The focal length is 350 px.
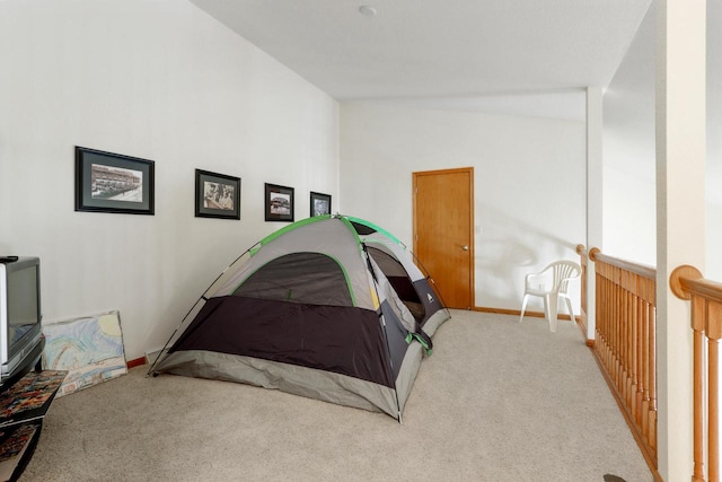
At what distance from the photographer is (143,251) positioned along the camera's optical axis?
263 centimetres

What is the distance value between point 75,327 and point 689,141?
323 cm

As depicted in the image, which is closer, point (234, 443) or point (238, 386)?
point (234, 443)

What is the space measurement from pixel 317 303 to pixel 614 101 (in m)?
3.30

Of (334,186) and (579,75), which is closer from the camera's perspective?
(579,75)

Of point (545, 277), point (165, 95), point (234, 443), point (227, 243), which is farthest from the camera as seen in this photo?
point (545, 277)

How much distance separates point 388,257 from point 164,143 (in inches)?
86.2

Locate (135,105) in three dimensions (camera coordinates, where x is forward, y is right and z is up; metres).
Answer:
(2.52, -1.60, 0.96)

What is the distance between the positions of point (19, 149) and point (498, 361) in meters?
3.43

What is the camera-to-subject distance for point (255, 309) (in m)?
2.39

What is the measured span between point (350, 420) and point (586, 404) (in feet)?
4.61

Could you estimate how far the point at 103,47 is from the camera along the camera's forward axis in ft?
7.64

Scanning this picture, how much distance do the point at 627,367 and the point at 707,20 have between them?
1.87 meters

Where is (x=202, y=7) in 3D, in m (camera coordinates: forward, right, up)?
(2.90, -1.30, 1.92)

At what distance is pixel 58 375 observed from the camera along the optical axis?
1.74 meters

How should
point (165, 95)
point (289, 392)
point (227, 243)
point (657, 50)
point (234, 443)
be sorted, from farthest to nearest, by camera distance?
1. point (227, 243)
2. point (165, 95)
3. point (289, 392)
4. point (234, 443)
5. point (657, 50)

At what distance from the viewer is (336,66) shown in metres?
3.73

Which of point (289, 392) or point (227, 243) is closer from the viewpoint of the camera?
point (289, 392)

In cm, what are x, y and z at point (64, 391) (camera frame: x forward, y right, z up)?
(213, -179, -90)

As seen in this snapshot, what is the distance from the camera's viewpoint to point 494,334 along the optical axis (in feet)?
11.6

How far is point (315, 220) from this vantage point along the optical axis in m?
2.69

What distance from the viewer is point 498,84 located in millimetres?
3469

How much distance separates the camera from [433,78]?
358 centimetres
